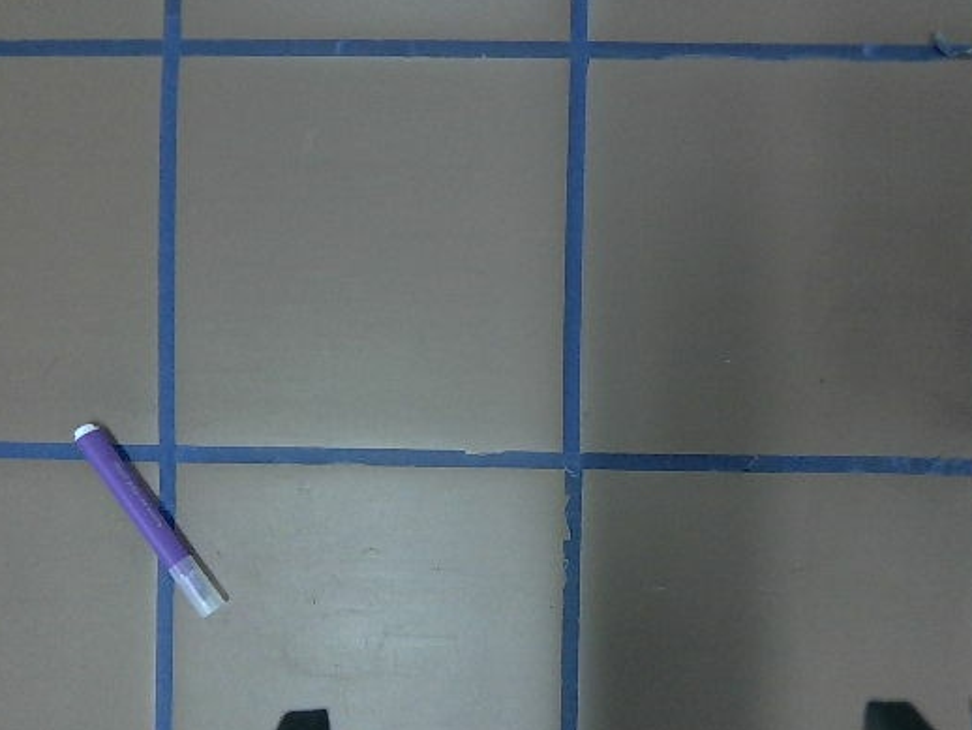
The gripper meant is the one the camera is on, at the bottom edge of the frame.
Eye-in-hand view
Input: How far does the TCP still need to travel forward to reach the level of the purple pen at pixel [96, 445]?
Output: About 0.356 metres.
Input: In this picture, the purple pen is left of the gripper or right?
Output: Left.
